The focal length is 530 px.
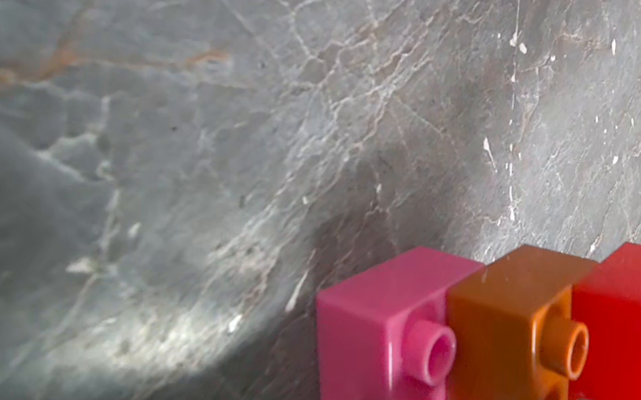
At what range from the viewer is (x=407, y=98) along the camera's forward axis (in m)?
0.115

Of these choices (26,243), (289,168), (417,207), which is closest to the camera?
(26,243)

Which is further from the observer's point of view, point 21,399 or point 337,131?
point 337,131

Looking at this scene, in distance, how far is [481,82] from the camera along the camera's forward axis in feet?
0.436

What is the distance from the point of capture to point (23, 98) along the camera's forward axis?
73 mm

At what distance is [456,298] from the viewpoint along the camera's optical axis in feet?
0.324

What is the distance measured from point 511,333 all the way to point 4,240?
0.073 meters

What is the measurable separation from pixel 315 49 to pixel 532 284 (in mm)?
59

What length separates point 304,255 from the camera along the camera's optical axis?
103mm

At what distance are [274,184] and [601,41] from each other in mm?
156

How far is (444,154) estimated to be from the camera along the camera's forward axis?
0.127m

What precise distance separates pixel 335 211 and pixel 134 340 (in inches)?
1.50

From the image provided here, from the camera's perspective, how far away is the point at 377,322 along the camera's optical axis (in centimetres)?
9.5

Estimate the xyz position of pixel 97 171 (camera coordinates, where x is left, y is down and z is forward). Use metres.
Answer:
(0.027, -0.004, 0.079)

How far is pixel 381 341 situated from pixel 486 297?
0.067ft

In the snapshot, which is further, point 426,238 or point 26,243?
point 426,238

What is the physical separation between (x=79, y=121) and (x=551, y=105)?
137mm

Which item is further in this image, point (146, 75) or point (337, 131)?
point (337, 131)

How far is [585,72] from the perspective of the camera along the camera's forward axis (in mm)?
177

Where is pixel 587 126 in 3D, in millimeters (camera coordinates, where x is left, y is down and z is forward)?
(-102, -26, 185)

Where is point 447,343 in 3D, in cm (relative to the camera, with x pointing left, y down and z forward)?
(-2.3, 2.4, 9.5)

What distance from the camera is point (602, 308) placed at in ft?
0.304

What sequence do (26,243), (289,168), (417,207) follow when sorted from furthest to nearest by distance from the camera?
(417,207)
(289,168)
(26,243)
